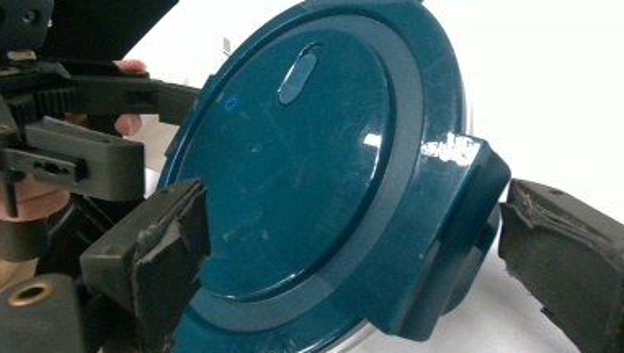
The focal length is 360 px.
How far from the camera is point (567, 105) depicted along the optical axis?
0.452 ft

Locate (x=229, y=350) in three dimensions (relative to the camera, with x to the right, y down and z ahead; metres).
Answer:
(-0.025, 0.052, 0.107)

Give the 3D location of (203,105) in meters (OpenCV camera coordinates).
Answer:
(-0.053, -0.035, 0.174)

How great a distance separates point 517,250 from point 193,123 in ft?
0.483

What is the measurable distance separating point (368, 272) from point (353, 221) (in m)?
0.014

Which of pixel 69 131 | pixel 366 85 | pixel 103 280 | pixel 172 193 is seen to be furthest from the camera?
pixel 69 131

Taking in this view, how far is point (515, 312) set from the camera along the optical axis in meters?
0.124

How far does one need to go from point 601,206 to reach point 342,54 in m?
0.104

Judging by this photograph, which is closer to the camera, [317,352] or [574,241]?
[574,241]

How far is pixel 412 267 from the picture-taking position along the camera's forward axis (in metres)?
0.079

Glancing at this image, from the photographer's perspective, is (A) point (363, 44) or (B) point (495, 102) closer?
(A) point (363, 44)

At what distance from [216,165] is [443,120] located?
0.096 m

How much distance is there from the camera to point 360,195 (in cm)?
9.5

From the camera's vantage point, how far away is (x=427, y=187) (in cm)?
8.4

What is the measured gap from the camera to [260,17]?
336 millimetres

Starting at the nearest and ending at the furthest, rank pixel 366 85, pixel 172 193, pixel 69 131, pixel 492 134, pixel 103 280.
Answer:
pixel 103 280
pixel 172 193
pixel 366 85
pixel 69 131
pixel 492 134

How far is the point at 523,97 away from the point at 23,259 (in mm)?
280

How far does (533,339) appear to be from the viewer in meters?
0.118

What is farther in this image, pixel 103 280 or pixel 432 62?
pixel 432 62

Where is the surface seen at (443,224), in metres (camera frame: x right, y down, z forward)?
(0.029, 0.011, 0.079)

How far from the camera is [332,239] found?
0.096 meters

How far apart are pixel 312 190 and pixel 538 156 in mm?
96

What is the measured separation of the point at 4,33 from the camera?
0.591 ft
